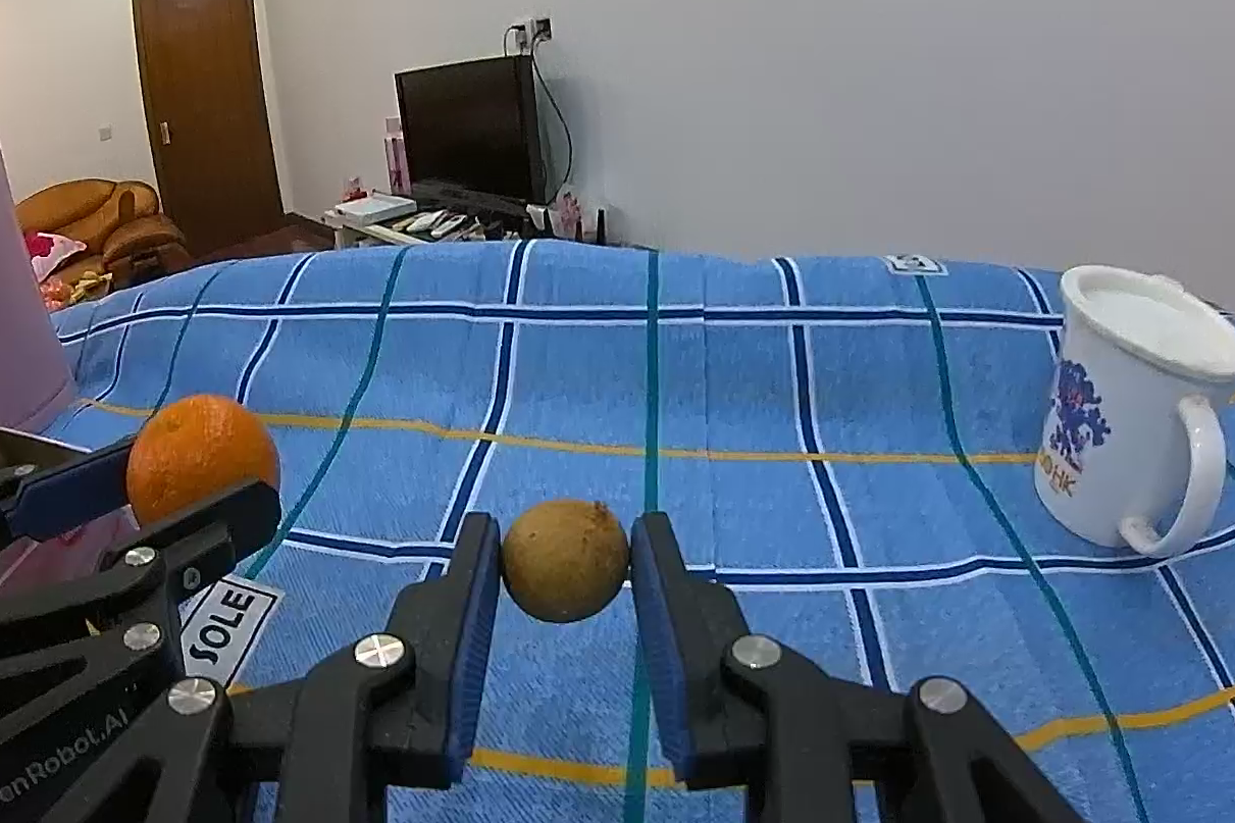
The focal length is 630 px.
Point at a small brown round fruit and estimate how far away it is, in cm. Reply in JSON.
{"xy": [561, 550], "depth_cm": 11.3}
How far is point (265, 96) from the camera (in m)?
3.848
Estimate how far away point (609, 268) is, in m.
0.345
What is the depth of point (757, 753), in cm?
6.3
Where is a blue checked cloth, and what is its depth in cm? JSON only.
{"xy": [436, 383], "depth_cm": 33.3}
